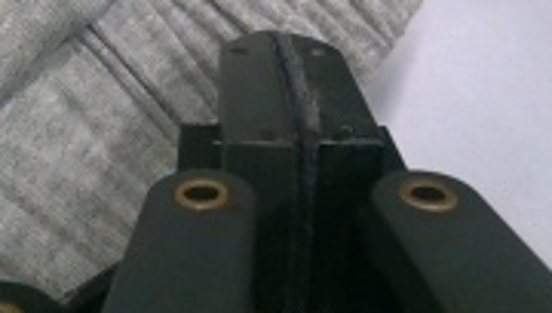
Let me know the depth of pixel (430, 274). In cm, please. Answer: about 6.5 centimeters
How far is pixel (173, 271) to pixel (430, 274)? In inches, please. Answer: about 0.9 inches
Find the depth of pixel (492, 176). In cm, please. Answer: about 14.4 centimeters
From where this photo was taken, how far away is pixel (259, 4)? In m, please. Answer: about 0.132 meters
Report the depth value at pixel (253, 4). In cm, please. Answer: about 13.1 centimeters
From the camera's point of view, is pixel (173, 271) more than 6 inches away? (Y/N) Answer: N
